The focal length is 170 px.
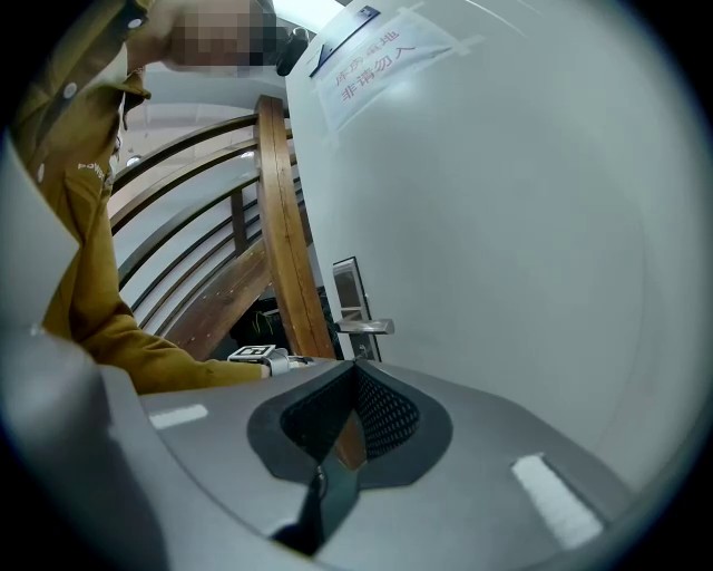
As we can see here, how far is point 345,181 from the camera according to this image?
0.311 metres

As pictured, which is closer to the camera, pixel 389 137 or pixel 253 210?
pixel 389 137

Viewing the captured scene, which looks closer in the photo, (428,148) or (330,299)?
(428,148)

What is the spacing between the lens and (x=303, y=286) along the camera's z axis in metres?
0.700

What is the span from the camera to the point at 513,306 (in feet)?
0.530

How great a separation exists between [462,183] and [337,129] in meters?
0.302

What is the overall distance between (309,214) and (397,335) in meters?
0.362

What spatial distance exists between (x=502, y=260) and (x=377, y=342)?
26.4cm

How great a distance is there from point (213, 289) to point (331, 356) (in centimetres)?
59.5

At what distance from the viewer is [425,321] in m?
0.253

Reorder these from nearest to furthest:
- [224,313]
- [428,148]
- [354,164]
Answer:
[428,148], [354,164], [224,313]

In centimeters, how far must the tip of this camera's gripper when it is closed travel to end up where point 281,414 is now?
6.1

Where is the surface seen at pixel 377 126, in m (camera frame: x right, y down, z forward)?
(0.036, -0.280, 0.235)

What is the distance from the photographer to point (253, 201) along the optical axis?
1834 millimetres

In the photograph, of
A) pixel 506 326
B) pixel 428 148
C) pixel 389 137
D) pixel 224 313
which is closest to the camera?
pixel 506 326

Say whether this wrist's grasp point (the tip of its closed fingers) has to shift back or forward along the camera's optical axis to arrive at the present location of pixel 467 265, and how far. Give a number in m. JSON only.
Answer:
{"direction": "forward", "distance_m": 0.090}

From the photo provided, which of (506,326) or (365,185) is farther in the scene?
(365,185)

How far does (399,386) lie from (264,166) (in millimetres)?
927

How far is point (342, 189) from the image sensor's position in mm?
320

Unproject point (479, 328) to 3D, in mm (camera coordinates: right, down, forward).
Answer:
(166, 62, 194)

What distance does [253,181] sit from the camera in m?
0.649

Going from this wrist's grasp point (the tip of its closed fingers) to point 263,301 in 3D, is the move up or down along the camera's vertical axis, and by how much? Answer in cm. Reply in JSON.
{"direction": "down", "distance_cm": 7.9}

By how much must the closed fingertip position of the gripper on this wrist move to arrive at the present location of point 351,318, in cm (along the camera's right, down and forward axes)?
(-0.5, 2.3, 24.8)

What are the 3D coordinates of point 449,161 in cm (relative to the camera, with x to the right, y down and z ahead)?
(12.4, -16.4, 18.0)

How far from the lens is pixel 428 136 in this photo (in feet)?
0.613

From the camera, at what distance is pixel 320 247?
407 millimetres

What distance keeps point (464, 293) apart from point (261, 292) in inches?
30.56
